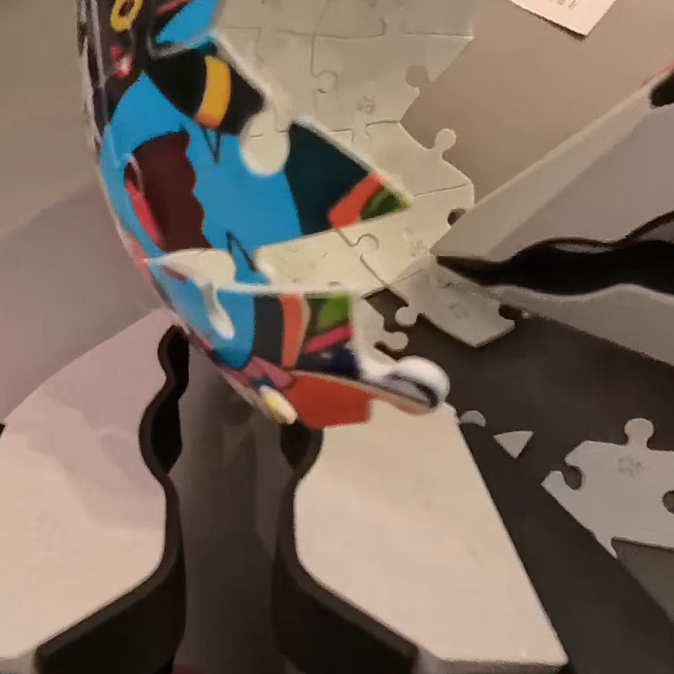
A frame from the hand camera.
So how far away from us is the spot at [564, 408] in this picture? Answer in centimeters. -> 16.7 cm
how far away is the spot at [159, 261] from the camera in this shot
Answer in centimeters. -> 7.1 cm
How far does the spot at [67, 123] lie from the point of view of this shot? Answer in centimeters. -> 18.1 cm
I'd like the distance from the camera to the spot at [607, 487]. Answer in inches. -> 6.3 in
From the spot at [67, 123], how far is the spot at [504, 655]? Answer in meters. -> 0.181 m
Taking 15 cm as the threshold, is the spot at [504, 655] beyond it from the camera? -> no
